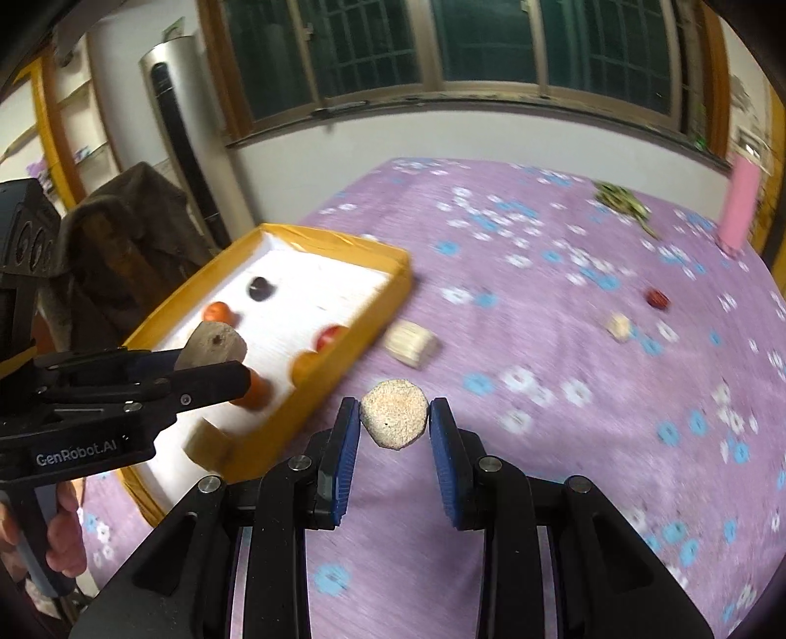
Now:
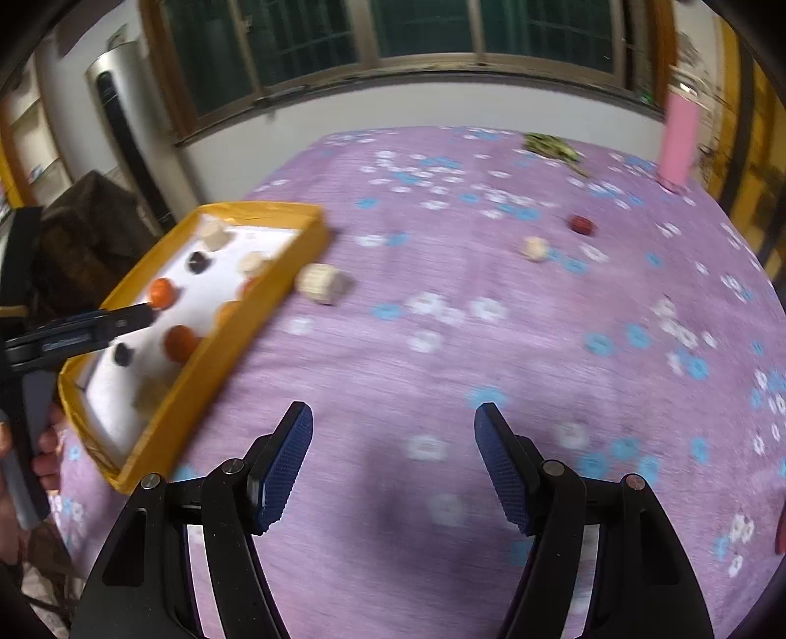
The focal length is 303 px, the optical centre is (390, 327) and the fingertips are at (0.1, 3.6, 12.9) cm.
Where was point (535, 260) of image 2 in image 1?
[619, 339]
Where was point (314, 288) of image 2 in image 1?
[406, 352]
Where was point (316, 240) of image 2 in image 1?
[402, 290]
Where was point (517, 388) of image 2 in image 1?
[597, 476]
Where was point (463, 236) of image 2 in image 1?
[550, 303]
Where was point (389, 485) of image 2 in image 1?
[472, 566]
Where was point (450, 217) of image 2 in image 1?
[535, 277]
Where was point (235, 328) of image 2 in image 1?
[315, 385]
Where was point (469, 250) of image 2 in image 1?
[558, 321]
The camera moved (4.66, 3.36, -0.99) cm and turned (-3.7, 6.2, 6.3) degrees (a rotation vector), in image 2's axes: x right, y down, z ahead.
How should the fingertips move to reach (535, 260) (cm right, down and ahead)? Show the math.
Same point in image 1: (619, 339)
Lens distortion: too large to triangulate
Depth by eye ≈ 23.5 cm
Right of the camera ≈ 12.5 cm
Down from the camera ≈ -5.8 cm
Offset = (right, down, depth) − fingertips = (12.5, -5.8, 23.5) − (0.1, 3.6, 12.9) = (12.4, -9.4, 10.6) cm
Between the fingers? no
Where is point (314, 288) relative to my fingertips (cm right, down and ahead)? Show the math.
Same point in image 1: (406, 352)
Lens distortion: small
Corrected for the turn = (406, 352) rotated by (3.7, -6.2, -6.3) degrees = (375, 332)
Shift in x = 375 − 314 = 61 px
Pixels from centre = 375 − 390 = -15 px
Depth = (focal length × move right − pixels from centre × move ahead) / shift = (303 × 4.66 − (-15) × (-0.99)) / 61 = (1411.98 − 14.85) / 61 = 1397.13 / 61 = 22.9 cm
Right of the camera ≈ -6.0 cm
Down from the camera ≈ -3.1 cm
Offset = (right, down, depth) − fingertips = (-6.0, -3.1, 22.9) − (0.1, 3.6, 12.9) = (-6.1, -6.7, 10.0) cm
Between the fingers? no
